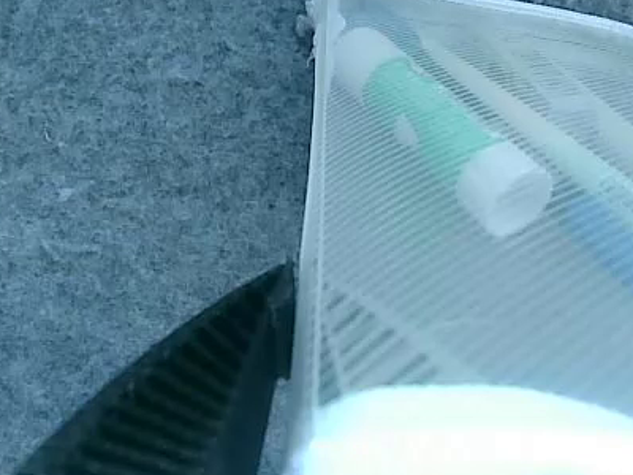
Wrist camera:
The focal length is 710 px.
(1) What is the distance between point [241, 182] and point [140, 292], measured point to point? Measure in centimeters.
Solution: 5.3
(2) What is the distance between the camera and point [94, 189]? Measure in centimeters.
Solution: 24.7
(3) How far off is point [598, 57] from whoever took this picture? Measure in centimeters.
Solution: 23.8
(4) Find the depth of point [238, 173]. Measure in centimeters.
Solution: 25.0
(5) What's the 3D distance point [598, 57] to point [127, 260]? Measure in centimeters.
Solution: 17.7
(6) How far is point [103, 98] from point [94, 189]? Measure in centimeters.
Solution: 3.1
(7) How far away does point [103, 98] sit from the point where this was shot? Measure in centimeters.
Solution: 24.1
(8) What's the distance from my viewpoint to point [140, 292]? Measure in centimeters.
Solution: 25.7
